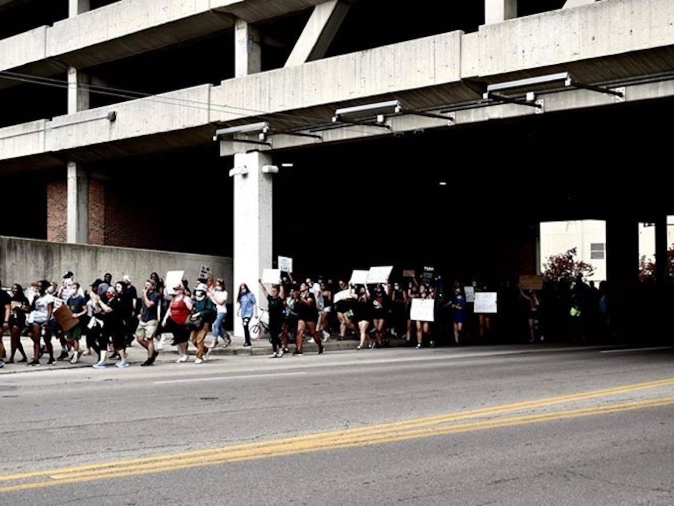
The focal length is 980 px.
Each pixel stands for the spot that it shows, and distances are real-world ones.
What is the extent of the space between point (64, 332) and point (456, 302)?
37.3 ft

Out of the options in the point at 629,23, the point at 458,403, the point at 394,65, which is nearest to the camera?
the point at 458,403

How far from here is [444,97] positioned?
24.0m

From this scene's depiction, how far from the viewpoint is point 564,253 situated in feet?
219

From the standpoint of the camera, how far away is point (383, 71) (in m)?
24.8

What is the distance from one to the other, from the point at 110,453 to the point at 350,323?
18.6m

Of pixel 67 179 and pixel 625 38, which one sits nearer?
pixel 625 38

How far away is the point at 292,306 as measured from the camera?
2362 cm

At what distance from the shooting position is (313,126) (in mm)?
27200

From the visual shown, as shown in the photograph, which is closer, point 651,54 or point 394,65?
point 651,54

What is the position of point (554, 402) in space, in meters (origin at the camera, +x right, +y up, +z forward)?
(2.75, -1.89, 12.41)

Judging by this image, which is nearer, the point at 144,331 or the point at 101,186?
the point at 144,331

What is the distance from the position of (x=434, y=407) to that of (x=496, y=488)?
175 inches

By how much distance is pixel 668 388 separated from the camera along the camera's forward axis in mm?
14044

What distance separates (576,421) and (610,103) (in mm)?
12285

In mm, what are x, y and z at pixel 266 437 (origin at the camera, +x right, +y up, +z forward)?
(-702, -1832, 9708)

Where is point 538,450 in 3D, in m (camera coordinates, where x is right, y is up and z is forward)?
(1.87, -1.83, 9.10)

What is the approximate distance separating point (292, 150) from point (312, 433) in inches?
762

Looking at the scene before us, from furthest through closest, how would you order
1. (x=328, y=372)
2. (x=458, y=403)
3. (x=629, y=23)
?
1. (x=629, y=23)
2. (x=328, y=372)
3. (x=458, y=403)

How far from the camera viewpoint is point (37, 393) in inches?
545

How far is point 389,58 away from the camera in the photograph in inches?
973

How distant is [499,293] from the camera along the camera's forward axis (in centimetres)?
3024

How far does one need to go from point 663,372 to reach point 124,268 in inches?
671
